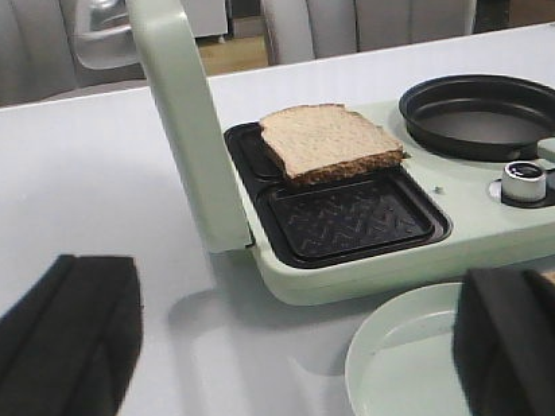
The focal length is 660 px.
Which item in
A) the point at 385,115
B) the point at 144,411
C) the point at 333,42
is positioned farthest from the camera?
the point at 333,42

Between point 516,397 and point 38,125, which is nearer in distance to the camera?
point 516,397

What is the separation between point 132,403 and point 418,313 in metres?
0.20

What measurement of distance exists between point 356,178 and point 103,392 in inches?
19.07

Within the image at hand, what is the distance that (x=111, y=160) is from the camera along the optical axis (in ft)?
2.43

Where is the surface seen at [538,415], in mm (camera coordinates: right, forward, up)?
(30, 78, -24)

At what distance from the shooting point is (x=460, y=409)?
0.42 metres

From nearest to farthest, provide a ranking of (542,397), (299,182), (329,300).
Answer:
(542,397)
(329,300)
(299,182)

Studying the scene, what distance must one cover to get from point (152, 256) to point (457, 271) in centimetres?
25.6

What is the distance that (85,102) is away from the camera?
88.6cm

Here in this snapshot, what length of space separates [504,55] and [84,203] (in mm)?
644

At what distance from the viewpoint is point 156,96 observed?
35.5 centimetres

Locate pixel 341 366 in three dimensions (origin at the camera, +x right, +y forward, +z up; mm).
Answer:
(44, 462, -108)

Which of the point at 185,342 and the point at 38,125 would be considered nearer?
the point at 185,342

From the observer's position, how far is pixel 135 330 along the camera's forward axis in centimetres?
9.9

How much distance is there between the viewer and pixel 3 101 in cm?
159.1

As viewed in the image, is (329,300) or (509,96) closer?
(329,300)

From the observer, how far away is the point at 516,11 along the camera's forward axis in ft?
6.18

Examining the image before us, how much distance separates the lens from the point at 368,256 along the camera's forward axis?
465mm

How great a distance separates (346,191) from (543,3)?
1.51m

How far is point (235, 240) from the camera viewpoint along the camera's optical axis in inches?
16.79

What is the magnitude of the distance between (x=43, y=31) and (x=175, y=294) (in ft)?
4.29

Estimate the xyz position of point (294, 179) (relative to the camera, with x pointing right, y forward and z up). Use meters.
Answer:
(0.014, 0.541, 0.023)
